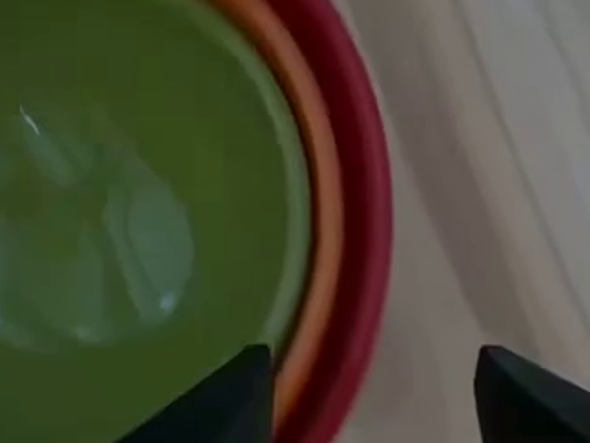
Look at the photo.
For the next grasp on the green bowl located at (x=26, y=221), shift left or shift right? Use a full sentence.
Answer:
To reach the green bowl, the hand has to go left.
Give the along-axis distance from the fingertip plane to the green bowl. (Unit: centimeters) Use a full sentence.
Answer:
In the gripper's forward direction, the gap from the tips to the green bowl measures 13.4 centimetres.
